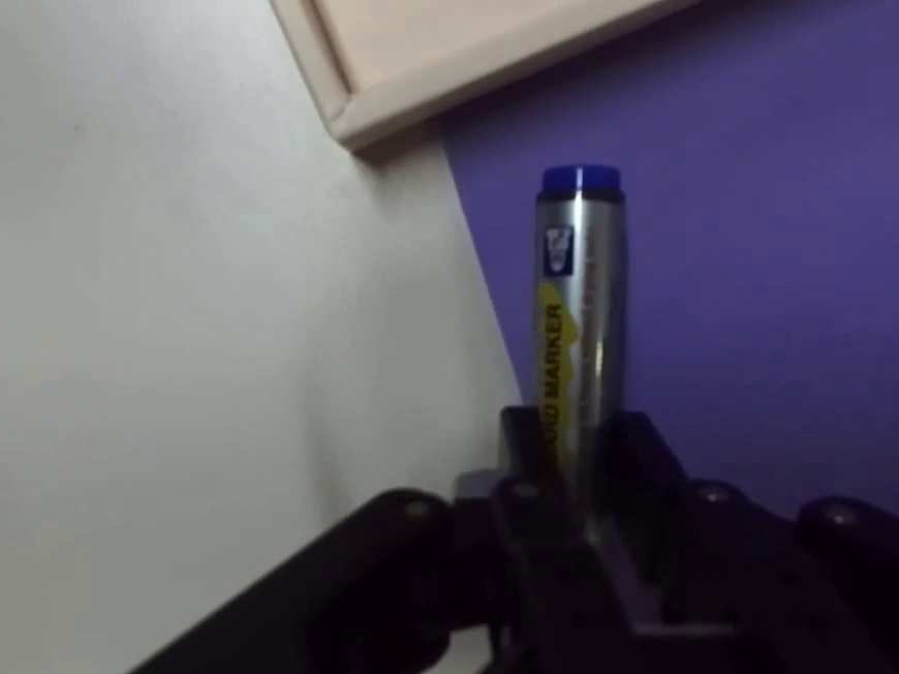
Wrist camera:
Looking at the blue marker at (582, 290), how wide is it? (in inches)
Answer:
0.8 in
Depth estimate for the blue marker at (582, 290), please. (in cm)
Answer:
16.4 cm
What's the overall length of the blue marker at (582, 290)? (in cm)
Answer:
7.6 cm
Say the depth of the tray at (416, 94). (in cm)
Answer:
15.9 cm
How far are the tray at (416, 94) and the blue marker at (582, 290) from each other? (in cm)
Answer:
5.4 cm
